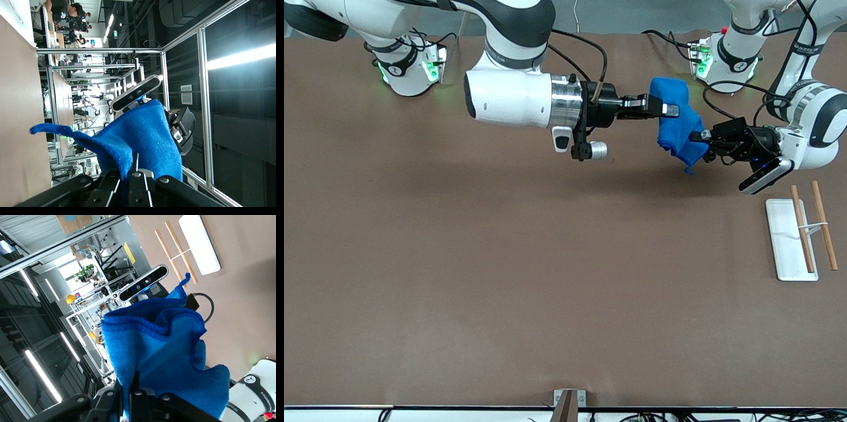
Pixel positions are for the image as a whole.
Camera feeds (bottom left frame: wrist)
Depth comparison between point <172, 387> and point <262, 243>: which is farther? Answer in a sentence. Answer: From the camera's viewpoint, the farther of point <172, 387> and point <262, 243> is point <262, 243>.
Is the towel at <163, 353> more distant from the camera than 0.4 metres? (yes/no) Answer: no
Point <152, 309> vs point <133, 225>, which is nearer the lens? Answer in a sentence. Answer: Comparing how far point <152, 309> and point <133, 225> are from the camera, the nearer is point <152, 309>.
